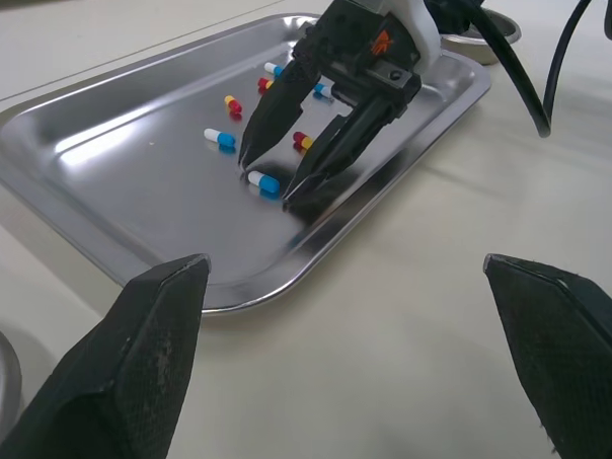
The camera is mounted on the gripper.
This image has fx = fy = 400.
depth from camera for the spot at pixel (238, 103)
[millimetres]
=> 290
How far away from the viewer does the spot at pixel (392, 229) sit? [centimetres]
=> 21.1
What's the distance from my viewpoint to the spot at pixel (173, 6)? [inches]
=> 18.0
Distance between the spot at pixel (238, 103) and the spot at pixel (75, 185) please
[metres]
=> 0.123
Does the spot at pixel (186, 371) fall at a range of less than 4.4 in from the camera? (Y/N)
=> Y
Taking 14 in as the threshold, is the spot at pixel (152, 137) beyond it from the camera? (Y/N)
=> N
